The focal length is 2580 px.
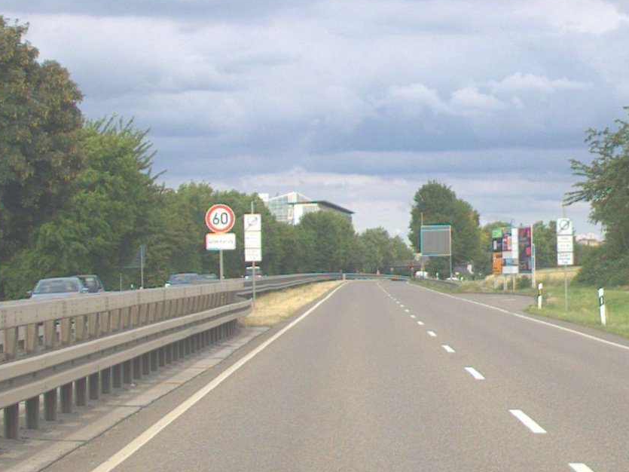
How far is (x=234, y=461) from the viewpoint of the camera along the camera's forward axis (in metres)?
19.7

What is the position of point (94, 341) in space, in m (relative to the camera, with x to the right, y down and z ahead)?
(-2.12, 1.01, 25.00)

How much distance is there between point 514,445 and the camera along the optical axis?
21.3 meters

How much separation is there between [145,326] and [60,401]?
21.2 ft

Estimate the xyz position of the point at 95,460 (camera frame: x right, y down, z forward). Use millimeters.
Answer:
(-1668, 1695, 19725)

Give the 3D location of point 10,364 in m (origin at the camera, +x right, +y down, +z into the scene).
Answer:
(-2.32, 0.97, 19.82)

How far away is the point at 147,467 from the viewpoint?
62.1ft

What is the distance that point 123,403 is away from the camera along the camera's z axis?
1079 inches

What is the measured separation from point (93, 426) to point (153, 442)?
6.40 ft

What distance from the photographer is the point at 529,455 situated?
2032 cm

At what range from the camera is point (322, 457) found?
65.5ft

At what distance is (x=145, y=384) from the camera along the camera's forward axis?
1214 inches

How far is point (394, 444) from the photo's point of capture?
21407mm

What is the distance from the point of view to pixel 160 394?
2905 centimetres

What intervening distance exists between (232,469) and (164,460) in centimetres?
93
